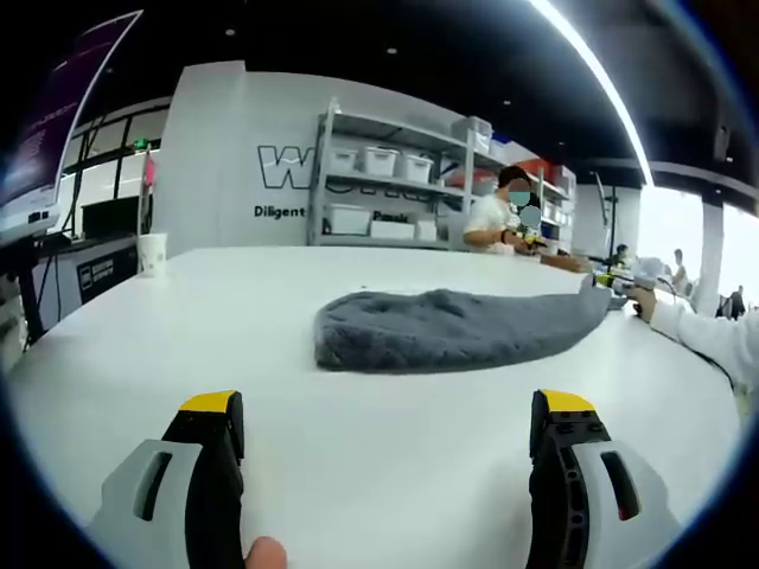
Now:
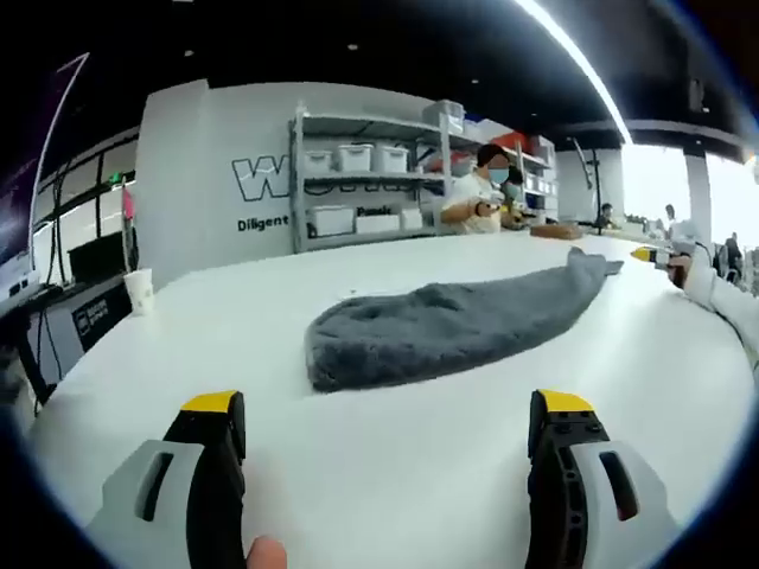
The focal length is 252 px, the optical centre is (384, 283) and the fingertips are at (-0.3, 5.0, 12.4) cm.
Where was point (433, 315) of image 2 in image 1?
[440, 317]
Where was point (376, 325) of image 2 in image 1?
[384, 318]
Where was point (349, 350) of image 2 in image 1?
[357, 334]
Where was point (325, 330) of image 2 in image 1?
[335, 315]
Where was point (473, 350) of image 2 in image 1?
[475, 353]
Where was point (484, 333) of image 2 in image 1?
[486, 340]
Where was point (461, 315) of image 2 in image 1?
[467, 321]
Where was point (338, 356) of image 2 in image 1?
[347, 338]
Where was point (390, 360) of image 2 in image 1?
[395, 349]
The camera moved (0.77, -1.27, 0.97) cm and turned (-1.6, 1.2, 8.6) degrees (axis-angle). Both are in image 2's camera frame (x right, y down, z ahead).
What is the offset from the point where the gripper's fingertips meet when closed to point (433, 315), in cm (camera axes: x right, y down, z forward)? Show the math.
Match in image 1: (440, 317)
Lens distortion: small
Without the rotation = (440, 317) rotated by (1.6, -1.2, -8.6) degrees = (438, 301)
Shift in y = 301 − 315 = -14 px
Pixels from centre = 301 − 283 = 18 px
Depth = (focal length × move down − pixels from centre × move ahead) / shift = (252 × (-1.27) − 18 × 0.97) / (-14) = (-320.04 − 17.46) / (-14) = -337.5 / (-14) = 24.1 cm
Right of the camera ≈ 4.8 cm
Down from the camera ≈ 3.2 cm
Offset = (right, down, depth) − fingertips = (4.8, 3.2, 24.1) − (-0.3, 5.0, 12.4) = (5.1, -1.8, 11.7) cm
Between the fingers? no
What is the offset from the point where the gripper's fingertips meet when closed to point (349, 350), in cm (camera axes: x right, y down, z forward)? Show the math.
Match in image 1: (357, 334)
Lens distortion: too large to triangulate
Depth ≈ 17.8 cm
Right of the camera ≈ -2.6 cm
Down from the camera ≈ 4.9 cm
Offset = (right, down, depth) − fingertips = (-2.6, 4.9, 17.8) − (-0.3, 5.0, 12.4) = (-2.3, -0.1, 5.4) cm
Between the fingers? no
